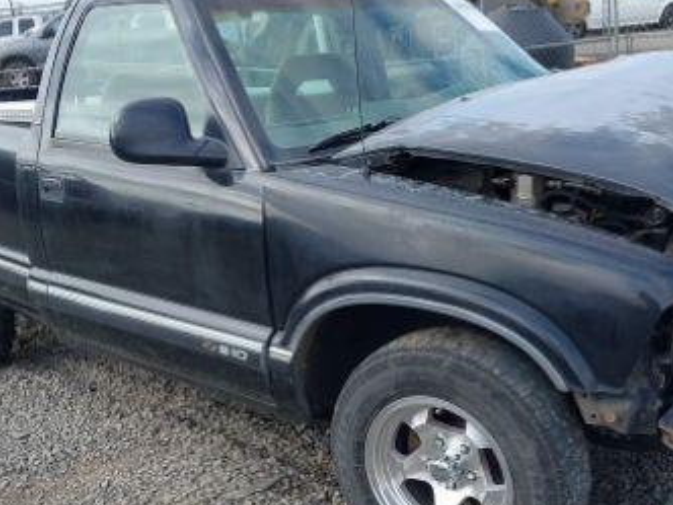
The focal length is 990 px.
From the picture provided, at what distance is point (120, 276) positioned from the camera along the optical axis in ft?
12.1

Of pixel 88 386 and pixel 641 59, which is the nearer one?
pixel 641 59

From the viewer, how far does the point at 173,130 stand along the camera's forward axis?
3115 millimetres

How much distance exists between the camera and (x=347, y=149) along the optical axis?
130 inches

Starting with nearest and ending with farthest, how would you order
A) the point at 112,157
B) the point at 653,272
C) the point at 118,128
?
the point at 653,272
the point at 118,128
the point at 112,157

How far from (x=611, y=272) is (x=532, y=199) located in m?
0.54

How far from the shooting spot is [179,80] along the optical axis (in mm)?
3559

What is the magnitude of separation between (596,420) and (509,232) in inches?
21.6

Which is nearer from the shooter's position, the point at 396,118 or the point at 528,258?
the point at 528,258

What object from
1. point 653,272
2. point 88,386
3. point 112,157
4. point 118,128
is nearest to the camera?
point 653,272

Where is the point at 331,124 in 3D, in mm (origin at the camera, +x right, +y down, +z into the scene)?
(-15, -440, 3478)

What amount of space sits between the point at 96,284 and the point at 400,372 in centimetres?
148

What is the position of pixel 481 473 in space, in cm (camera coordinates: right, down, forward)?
(42, 64, 282)

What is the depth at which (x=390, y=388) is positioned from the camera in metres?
2.86

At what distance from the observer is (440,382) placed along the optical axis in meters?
2.73

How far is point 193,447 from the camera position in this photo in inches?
157

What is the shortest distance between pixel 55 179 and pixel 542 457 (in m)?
2.23

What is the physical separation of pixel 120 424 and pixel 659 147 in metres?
2.57

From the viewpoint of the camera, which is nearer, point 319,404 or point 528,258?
point 528,258

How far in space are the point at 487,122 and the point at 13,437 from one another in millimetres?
2504

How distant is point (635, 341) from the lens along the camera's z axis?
2.46 meters

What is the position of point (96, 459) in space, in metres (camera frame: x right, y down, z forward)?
(-0.96, 0.83, 3.99)

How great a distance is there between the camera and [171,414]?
432 cm
